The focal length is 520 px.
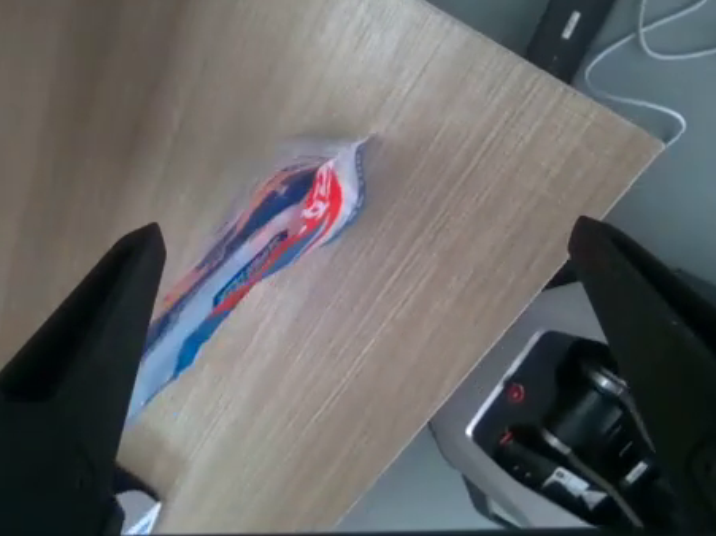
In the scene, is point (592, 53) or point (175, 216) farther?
point (592, 53)

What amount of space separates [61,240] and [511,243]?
1.188 feet

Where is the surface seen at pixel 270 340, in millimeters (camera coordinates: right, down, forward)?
(-66, 54, 389)

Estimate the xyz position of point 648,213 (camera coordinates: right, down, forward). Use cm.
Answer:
(51.5, -9.8, 95.4)

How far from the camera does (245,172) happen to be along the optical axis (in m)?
0.352

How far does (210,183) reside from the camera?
363mm

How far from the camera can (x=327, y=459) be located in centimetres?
40.7

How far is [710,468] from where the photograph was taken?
3.18 inches

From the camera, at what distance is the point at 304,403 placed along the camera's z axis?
1.304ft

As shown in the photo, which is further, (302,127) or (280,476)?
(280,476)

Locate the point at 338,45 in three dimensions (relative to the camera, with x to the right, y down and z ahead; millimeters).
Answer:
(-12, -133, 308)

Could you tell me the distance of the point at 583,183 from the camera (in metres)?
0.296

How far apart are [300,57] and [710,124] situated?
0.841m

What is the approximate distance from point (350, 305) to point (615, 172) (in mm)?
179

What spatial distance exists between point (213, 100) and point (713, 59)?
0.866 metres

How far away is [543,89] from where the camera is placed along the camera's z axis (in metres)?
0.287

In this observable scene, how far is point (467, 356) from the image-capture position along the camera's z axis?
1.140ft

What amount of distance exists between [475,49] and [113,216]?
0.292 metres

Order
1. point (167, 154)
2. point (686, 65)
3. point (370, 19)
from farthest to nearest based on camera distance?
point (686, 65) → point (167, 154) → point (370, 19)

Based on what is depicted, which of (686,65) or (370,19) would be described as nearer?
(370,19)

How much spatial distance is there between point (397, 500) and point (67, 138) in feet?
3.950

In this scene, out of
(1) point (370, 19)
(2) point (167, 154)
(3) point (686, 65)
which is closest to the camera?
(1) point (370, 19)

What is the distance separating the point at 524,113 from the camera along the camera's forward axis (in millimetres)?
293
